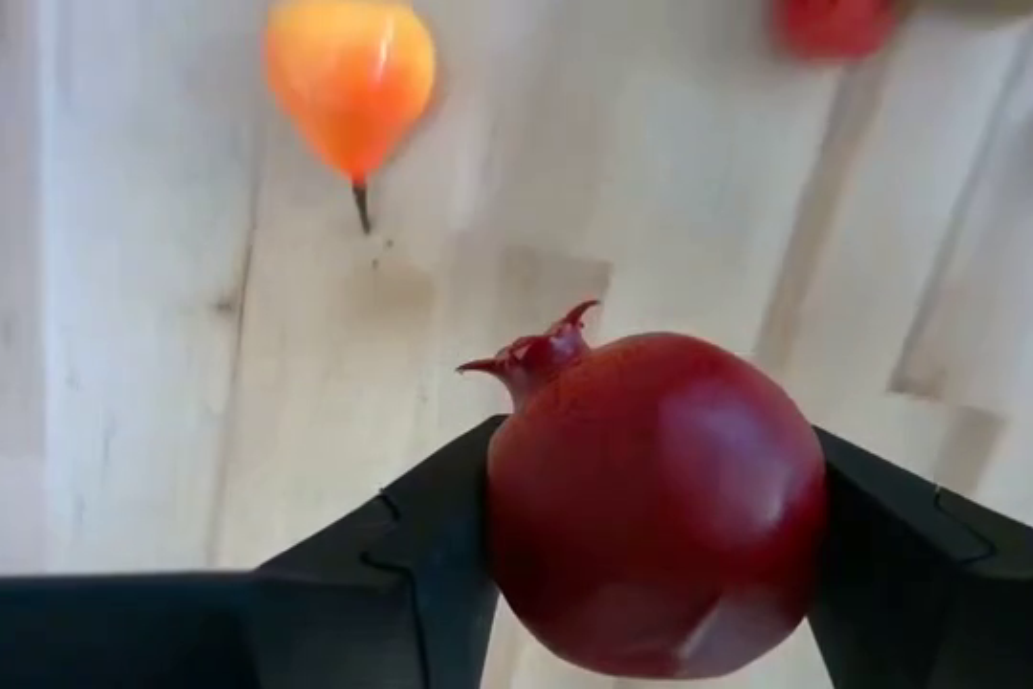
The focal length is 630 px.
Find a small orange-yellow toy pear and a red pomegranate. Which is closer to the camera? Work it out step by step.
Small orange-yellow toy pear: pixel (349, 46), depth ~ 11.6 cm
Red pomegranate: pixel (659, 487), depth ~ 7.4 cm
Comparison: 7.4 < 11.6
Closer: red pomegranate
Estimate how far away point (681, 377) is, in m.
0.081
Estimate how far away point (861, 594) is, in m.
0.074
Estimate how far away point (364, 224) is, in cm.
15.0
